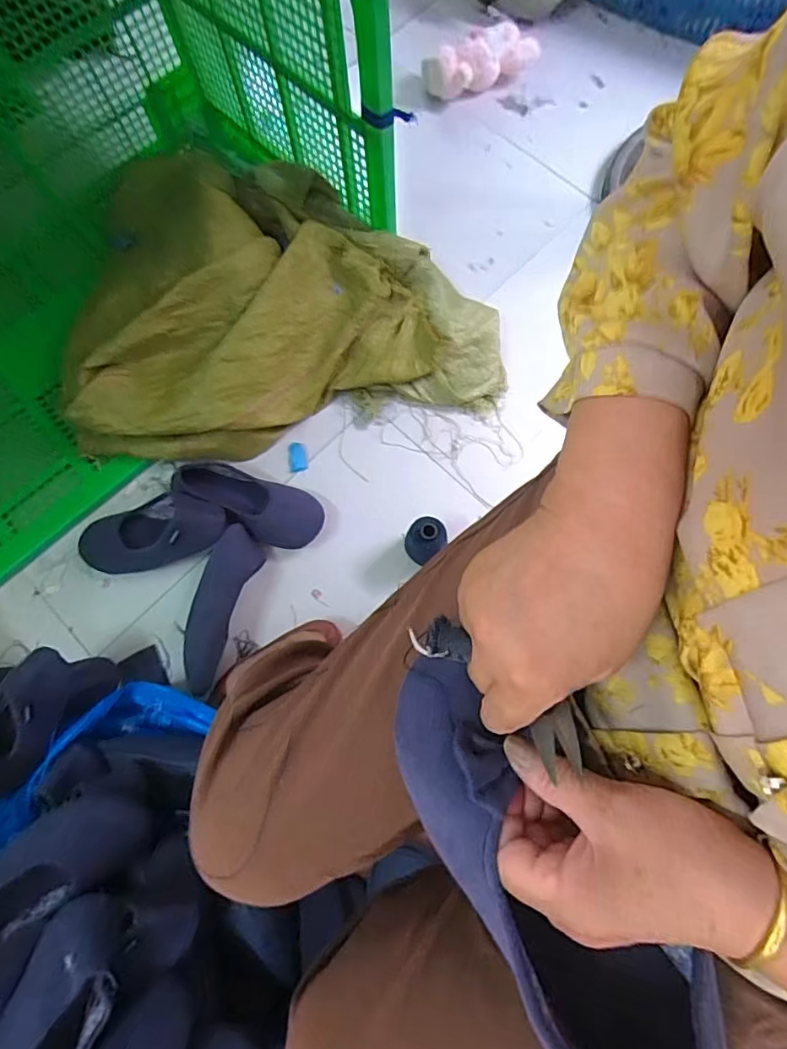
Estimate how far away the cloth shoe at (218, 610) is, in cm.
80.2
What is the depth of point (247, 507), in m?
0.797
